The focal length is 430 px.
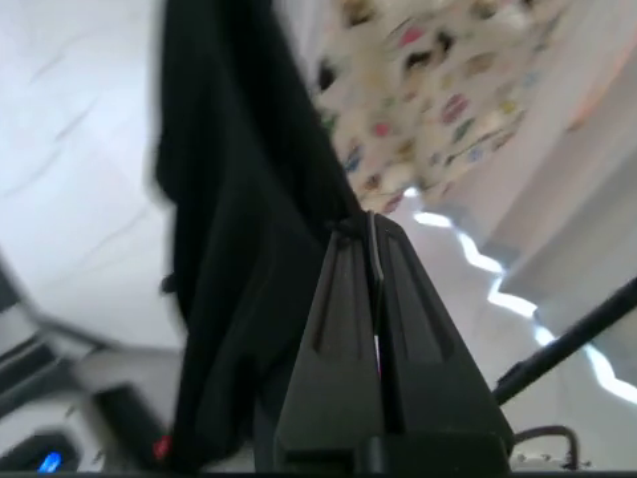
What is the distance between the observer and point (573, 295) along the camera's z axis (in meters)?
1.220

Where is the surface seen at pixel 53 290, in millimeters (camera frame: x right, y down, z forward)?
(-660, 127, 1079)

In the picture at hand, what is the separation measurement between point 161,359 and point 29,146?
2.787ft

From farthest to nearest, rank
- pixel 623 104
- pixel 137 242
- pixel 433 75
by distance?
1. pixel 137 242
2. pixel 623 104
3. pixel 433 75

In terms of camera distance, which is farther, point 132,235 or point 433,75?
point 132,235

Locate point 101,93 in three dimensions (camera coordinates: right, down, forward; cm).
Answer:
(-79.1, -53.0, 157.5)

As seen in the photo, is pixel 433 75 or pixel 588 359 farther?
pixel 588 359

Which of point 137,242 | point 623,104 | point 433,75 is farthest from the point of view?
point 137,242

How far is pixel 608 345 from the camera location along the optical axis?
122.9cm

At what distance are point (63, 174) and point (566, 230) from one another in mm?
1477

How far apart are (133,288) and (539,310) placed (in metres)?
1.176

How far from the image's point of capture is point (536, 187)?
123.2 centimetres

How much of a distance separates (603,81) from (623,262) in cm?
45.9

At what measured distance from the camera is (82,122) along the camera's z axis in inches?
57.91

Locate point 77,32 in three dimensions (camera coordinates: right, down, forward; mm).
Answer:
(-993, -851, 1778)

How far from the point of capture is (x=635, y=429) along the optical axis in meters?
1.135

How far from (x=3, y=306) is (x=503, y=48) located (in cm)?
73.4

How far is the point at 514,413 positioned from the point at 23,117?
174.5 cm

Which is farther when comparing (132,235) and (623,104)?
(132,235)

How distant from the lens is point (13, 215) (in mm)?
1191

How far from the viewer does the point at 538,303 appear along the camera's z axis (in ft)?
4.294

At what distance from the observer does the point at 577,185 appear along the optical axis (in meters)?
1.133

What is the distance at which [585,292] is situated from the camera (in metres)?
1.194
